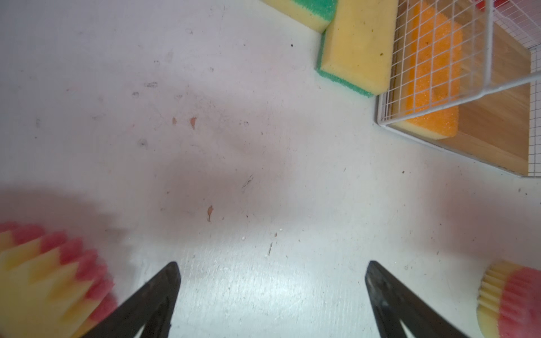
> I'm aiming for the orange sponge @ <423, 33>: left or right from here? Answer in a sentence.
To reach the orange sponge @ <423, 33>, the hand has to go right.
> Am I supposed to move up or down in my camera frame to point at the orange sponge @ <423, 33>? Answer in a sentence.
In my own camera frame, to point at the orange sponge @ <423, 33> I have to go up.
> After a 3 inches push forward along its pointing axis, is the end effector still shy of the orange sponge @ <423, 33>? (Y/N)
Y.
